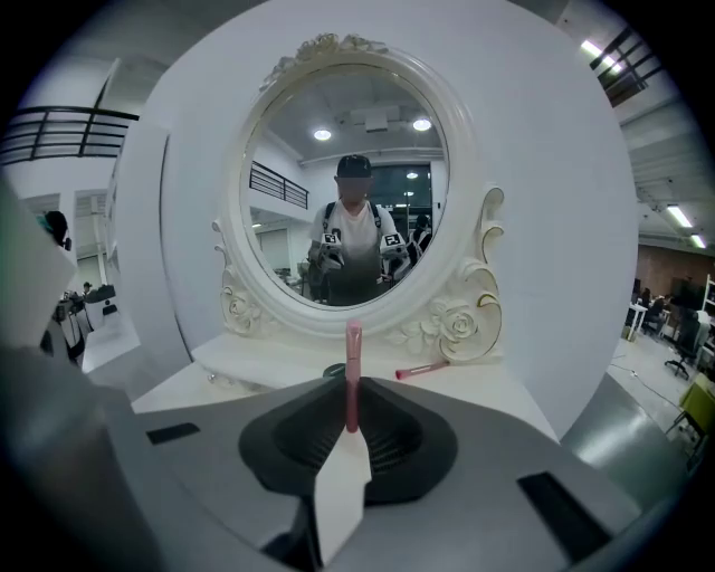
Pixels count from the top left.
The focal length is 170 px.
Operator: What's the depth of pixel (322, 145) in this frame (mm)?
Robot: The depth is 3622 mm.
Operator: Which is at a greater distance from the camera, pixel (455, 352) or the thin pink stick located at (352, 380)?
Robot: Pixel (455, 352), I'd say.
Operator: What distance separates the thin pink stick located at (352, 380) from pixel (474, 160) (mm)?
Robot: Roughly 338 mm.
